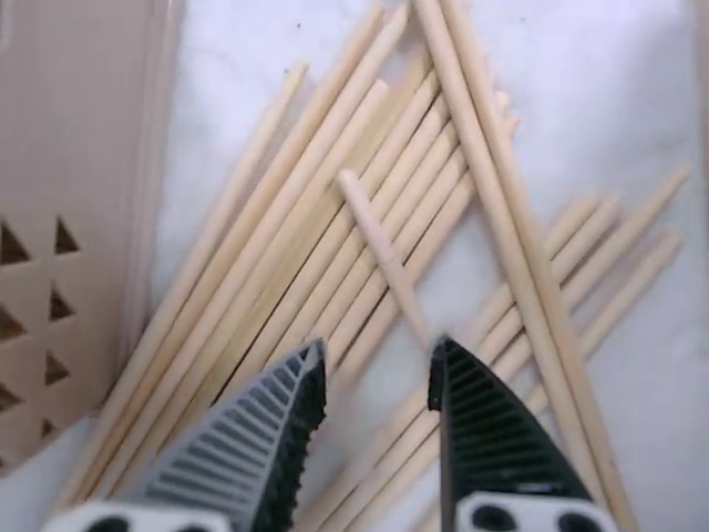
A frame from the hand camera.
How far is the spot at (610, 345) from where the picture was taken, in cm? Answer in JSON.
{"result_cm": 13.7}
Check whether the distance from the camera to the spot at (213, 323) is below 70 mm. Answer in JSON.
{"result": false}
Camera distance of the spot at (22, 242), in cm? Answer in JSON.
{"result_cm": 10.1}
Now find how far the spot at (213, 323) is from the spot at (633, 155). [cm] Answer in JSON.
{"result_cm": 12.3}
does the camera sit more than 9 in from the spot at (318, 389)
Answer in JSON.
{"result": false}
